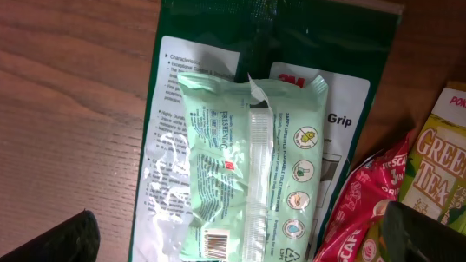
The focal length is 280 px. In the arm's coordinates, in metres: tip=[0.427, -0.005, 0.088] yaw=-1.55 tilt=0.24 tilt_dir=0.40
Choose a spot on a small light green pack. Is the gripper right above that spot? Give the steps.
Small light green pack: pixel (255, 120)
Going straight down, the gripper lands at: (244, 170)
Offset right in the image ≈ 0.006 m
Offset up in the image ≈ 0.028 m
Image right, in the arm's axes = (cos(yaw), sin(yaw)) = (cos(-1.55), sin(-1.55)) = (0.021, -1.000)
Image up, in the arm's axes = (-sin(yaw), cos(yaw)) = (1.000, 0.021)
Move = offset right × image right + offset up × image up = 0.006 × (0.021, -1.000) + 0.028 × (1.000, 0.021) = (0.028, -0.005) m
Target = tip + move = (0.427, -0.005) + (0.028, -0.005) = (0.455, -0.010) m
Distance to move = √(0.028² + (-0.005)²) = 0.028 m
Lined up (within 0.02 m)? 0.028 ≥ 0.02, so no
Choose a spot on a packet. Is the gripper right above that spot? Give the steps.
Packet: pixel (372, 184)
Going straight down, the gripper lands at: (244, 170)
Offset right in the image ≈ 0.077 m
Offset up in the image ≈ -0.015 m
Image right, in the arm's axes = (cos(yaw), sin(yaw)) = (cos(-1.55), sin(-1.55)) = (0.021, -1.000)
Image up, in the arm's axes = (-sin(yaw), cos(yaw)) = (1.000, 0.021)
Move = offset right × image right + offset up × image up = 0.077 × (0.021, -1.000) + (-0.015) × (1.000, 0.021) = (-0.013, -0.077) m
Target = tip + move = (0.427, -0.005) + (-0.013, -0.077) = (0.414, -0.082) m
Distance to move = √((-0.013)² + (-0.077)²) = 0.078 m
Lined up (within 0.02 m)? 0.078 ≥ 0.02, so no
